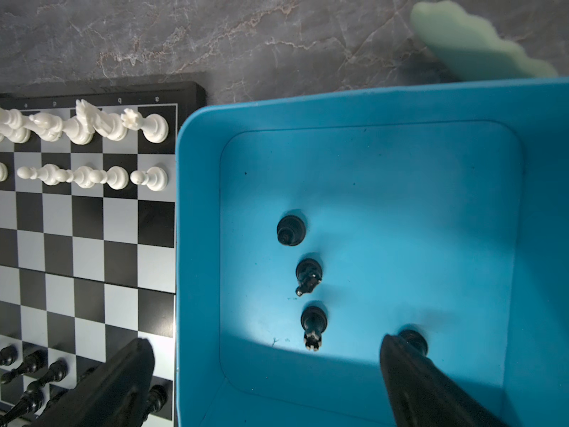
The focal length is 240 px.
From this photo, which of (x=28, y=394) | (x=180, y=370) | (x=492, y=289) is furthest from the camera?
(x=28, y=394)

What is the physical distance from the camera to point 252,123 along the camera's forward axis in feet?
0.474

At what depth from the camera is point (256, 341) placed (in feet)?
0.580

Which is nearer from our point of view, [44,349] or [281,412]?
[281,412]

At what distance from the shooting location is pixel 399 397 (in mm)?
87

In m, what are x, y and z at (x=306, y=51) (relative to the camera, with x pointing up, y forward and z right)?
(0.101, 0.159, 0.013)

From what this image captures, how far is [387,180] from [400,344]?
9.4 cm

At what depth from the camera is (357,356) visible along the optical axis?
166 millimetres

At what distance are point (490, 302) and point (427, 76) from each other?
0.427 ft

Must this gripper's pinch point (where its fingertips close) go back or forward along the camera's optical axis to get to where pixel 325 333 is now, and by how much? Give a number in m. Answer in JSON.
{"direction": "forward", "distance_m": 0.075}

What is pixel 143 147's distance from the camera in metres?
0.165

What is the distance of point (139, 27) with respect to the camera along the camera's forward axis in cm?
17.7

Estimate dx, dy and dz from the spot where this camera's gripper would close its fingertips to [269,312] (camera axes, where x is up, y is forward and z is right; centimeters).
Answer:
(-1.8, 8.0, -0.3)

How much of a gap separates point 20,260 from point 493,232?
1.174ft

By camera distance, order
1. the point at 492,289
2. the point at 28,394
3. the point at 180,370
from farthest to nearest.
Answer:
1. the point at 28,394
2. the point at 492,289
3. the point at 180,370

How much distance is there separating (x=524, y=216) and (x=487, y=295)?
4.6 cm

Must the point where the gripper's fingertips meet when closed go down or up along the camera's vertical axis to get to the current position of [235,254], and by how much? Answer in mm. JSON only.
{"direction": "up", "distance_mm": 21}

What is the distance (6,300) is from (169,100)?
9.17 inches

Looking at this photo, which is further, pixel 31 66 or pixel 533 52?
pixel 31 66

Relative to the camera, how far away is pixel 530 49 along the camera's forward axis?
14.1 cm

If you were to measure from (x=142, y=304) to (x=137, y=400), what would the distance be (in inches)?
4.39

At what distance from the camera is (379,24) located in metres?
0.151

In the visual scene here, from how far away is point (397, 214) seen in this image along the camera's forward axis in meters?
0.156

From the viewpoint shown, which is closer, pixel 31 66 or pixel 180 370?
pixel 180 370

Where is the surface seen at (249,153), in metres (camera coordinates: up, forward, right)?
(0.040, 0.168, -0.026)

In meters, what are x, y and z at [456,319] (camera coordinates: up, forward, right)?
(-0.060, 0.155, 0.104)

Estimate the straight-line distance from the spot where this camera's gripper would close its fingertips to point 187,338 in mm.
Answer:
62
